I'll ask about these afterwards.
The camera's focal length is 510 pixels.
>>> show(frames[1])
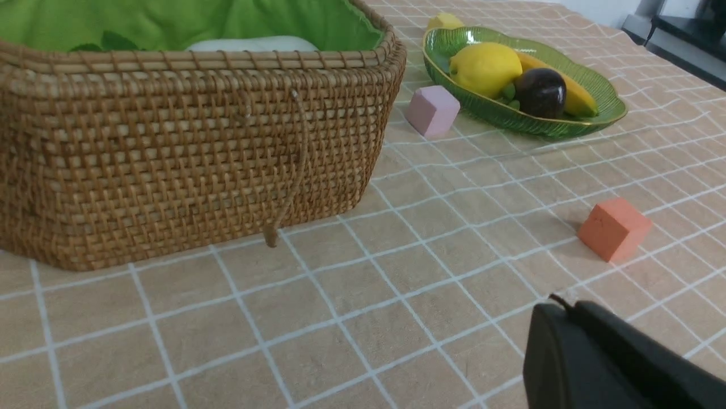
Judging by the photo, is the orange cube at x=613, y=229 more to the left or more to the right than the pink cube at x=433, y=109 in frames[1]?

Right

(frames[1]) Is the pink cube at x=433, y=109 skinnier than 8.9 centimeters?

Yes

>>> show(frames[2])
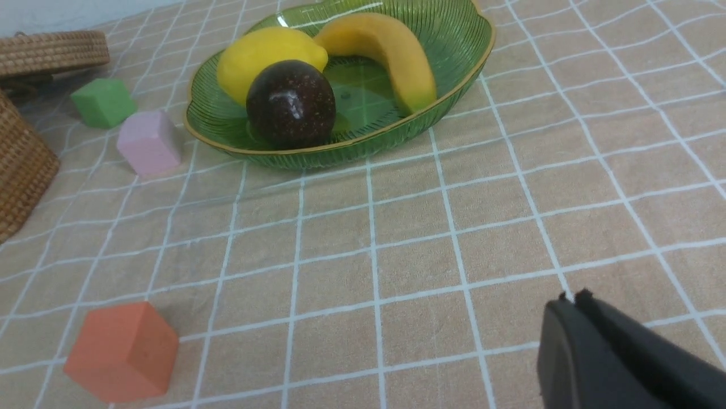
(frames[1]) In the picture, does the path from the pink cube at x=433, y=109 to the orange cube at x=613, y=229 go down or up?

Down

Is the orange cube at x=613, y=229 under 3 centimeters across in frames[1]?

No

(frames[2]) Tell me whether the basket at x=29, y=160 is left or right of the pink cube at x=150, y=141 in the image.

Left

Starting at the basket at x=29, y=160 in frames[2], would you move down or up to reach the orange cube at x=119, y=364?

Down

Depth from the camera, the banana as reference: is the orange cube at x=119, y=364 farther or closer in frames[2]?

Closer

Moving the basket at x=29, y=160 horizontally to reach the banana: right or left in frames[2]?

Right

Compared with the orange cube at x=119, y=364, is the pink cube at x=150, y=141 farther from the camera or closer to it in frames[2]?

Farther

